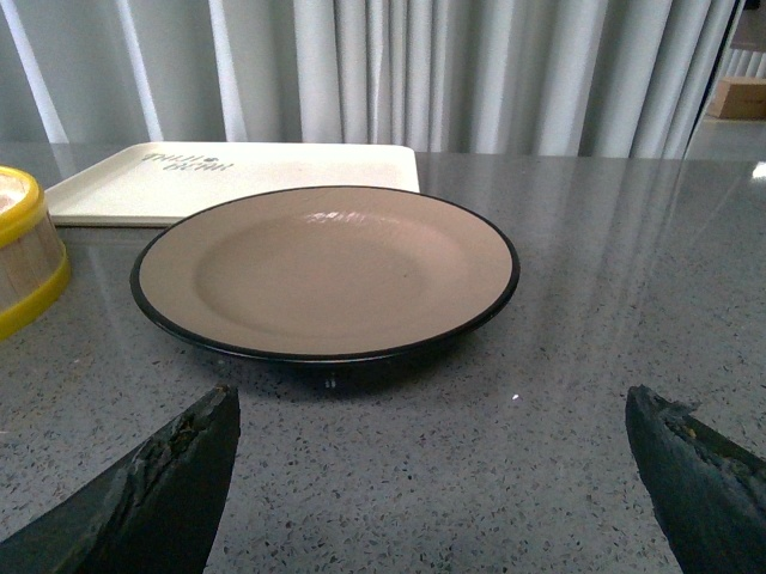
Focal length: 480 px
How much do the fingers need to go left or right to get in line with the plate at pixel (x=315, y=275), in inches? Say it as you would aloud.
Two inches left

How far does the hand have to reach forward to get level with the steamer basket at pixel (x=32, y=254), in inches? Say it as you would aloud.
Eight inches

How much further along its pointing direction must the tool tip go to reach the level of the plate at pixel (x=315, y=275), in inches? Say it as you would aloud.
Eight inches

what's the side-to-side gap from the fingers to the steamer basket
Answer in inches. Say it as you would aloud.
Nine inches left

